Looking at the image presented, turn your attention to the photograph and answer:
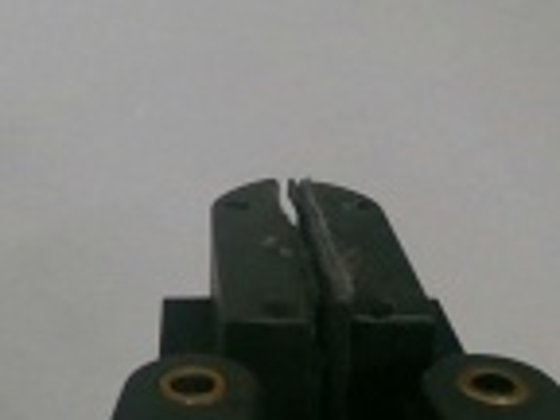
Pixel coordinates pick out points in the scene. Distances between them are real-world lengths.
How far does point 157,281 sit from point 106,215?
2.0 centimetres

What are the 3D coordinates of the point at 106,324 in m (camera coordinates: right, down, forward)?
(-0.036, 0.024, 0.170)

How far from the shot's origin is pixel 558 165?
25.9 cm

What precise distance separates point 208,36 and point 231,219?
0.484 feet

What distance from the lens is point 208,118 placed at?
21.9 centimetres

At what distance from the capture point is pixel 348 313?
0.082m

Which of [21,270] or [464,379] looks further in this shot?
[21,270]

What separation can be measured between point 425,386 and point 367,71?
0.620 feet

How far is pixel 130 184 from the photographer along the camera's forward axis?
7.70 inches

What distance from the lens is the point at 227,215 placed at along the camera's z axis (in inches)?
4.08

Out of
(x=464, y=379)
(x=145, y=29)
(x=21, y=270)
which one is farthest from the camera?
(x=145, y=29)

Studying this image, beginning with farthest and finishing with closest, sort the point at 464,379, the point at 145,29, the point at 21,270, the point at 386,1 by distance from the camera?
the point at 386,1, the point at 145,29, the point at 21,270, the point at 464,379

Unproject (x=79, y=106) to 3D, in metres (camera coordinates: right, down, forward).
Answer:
(-0.050, -0.025, 0.206)

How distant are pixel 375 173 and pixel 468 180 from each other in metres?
0.029

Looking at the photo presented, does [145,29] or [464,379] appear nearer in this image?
[464,379]

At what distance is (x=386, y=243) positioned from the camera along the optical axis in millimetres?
97

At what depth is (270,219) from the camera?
10.4 centimetres

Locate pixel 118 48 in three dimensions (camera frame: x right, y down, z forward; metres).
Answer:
(-0.044, -0.043, 0.224)

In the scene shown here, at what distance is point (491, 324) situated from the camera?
8.17 inches

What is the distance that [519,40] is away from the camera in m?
0.298

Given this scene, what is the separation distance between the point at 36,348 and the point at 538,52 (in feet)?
0.680

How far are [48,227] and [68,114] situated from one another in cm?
3.5
